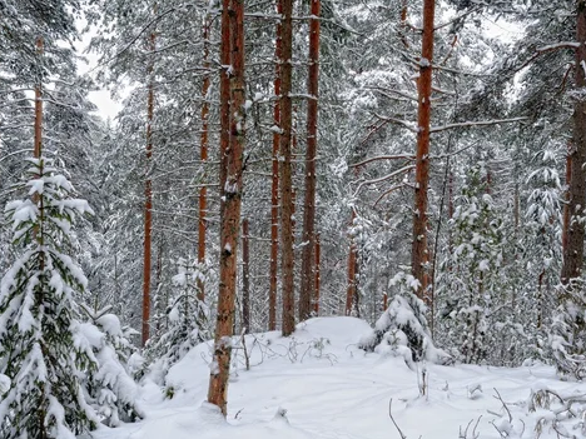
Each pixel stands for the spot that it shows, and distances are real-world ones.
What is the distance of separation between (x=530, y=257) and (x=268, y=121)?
448 inches

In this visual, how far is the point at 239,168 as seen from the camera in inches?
185

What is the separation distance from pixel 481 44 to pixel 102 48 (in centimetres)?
1094

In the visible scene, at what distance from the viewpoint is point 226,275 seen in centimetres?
469

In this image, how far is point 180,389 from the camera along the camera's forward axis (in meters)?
7.16

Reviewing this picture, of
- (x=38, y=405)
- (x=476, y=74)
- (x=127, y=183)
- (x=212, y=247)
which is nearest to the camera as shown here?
(x=38, y=405)

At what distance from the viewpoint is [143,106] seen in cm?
1776

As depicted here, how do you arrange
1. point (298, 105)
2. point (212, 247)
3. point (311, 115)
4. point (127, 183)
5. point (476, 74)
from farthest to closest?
point (212, 247)
point (127, 183)
point (298, 105)
point (311, 115)
point (476, 74)

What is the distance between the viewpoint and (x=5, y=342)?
3.75 metres

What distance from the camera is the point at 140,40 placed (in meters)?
15.8

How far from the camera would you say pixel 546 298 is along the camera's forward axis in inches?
621

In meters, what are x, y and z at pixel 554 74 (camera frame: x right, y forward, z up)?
(5.77, 10.03, 3.21)

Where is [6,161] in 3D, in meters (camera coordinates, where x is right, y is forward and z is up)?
(-11.22, 18.54, 2.27)

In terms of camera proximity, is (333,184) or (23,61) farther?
(333,184)

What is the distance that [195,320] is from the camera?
9810 millimetres

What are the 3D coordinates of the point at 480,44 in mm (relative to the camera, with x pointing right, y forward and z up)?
(4694, 11416, 4391)

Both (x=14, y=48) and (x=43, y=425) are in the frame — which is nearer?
(x=43, y=425)

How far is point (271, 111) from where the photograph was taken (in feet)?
40.3

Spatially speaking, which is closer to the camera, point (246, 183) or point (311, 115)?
point (311, 115)

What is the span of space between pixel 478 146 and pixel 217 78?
8.66m

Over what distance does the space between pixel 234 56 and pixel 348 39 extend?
7.18m

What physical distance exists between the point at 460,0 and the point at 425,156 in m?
3.23

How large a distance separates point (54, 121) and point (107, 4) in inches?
383
